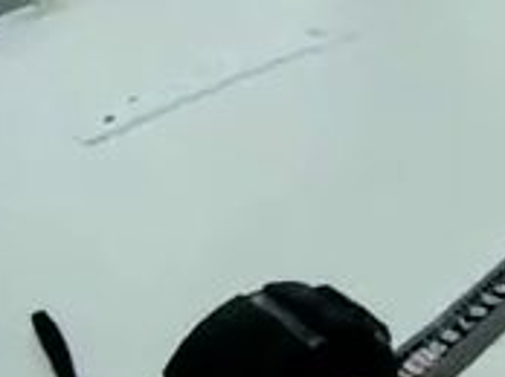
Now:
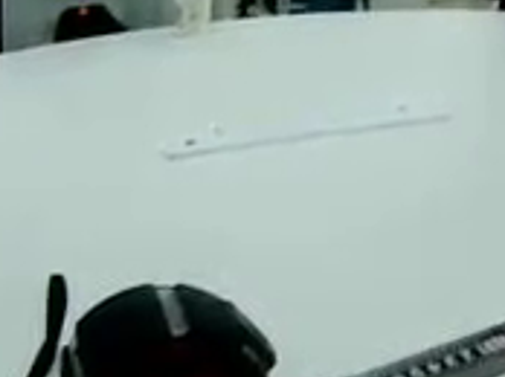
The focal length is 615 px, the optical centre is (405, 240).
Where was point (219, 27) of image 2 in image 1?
out of view
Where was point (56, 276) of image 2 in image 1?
[38, 315]
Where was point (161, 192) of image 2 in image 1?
[100, 182]
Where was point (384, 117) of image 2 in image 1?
[294, 43]
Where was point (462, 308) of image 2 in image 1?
[484, 220]
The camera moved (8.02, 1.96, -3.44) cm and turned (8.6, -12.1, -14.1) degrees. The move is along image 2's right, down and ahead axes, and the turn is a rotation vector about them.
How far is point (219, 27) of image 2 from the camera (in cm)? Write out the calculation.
Same point in image 1: out of view, so can't triangulate
Estimated depth: about 105.8 cm
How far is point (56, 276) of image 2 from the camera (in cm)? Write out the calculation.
Same point in image 1: (38, 315)
Lens distortion: too large to triangulate
Estimated depth: about 35.8 cm
